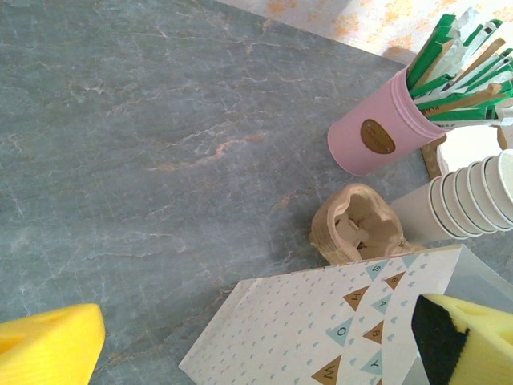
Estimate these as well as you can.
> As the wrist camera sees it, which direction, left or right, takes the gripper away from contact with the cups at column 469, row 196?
Left.
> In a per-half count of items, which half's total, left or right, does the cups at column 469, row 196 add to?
Right.
